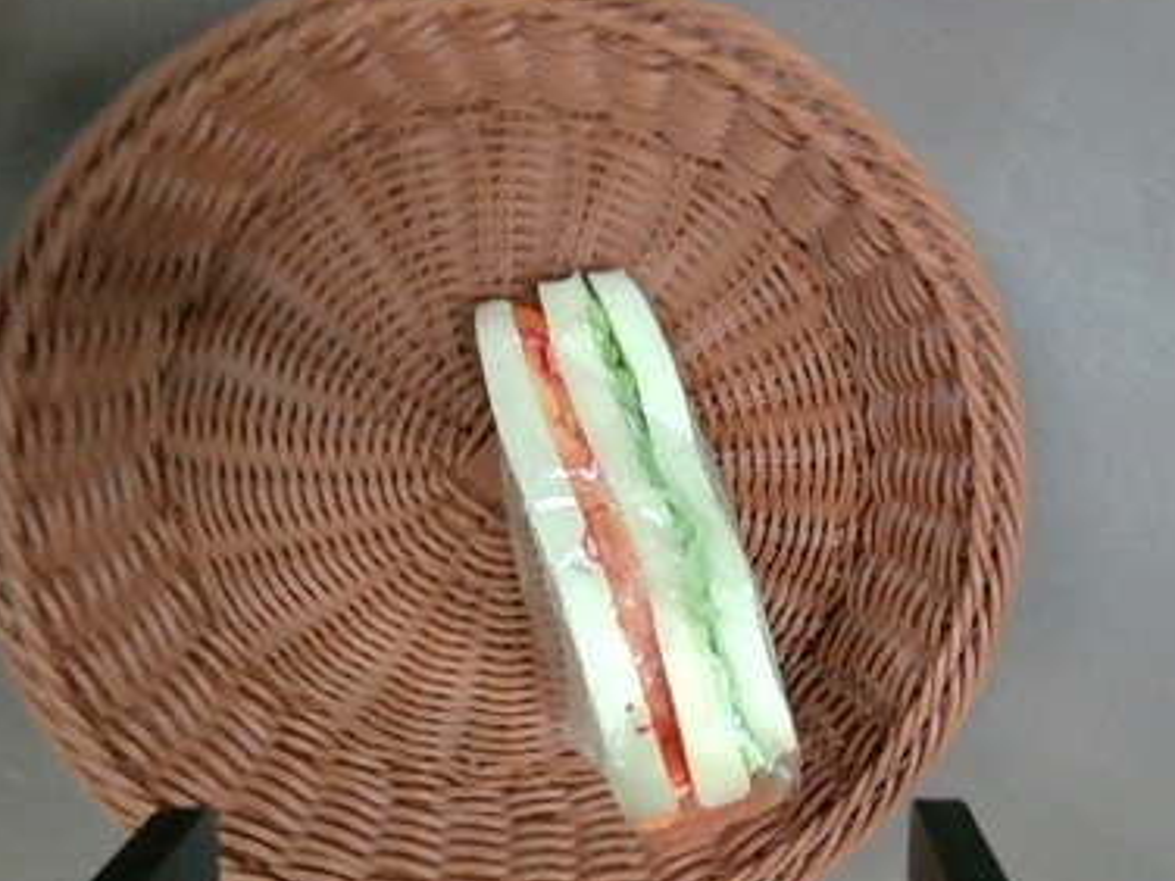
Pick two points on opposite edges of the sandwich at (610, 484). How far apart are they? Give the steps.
Actual span ≈ 14.8 cm
Endpoints: (547, 282), (712, 810)
Span in pixels = sqrt((712 - 547)^2 + (810 - 282)^2) = 553 px
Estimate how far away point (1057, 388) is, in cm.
39.7
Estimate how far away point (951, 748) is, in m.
0.42
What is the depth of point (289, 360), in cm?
36.5
